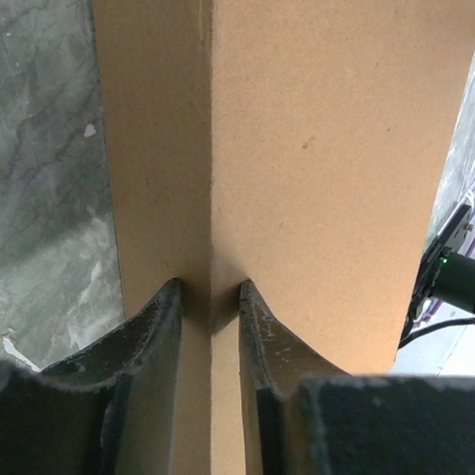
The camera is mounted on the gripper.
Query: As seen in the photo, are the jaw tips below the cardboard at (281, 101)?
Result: Yes.
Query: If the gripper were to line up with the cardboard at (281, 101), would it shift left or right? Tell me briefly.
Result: From what I can see, right.
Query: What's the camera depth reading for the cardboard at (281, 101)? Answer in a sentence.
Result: The cardboard at (281, 101) sits about 12.5 cm away.
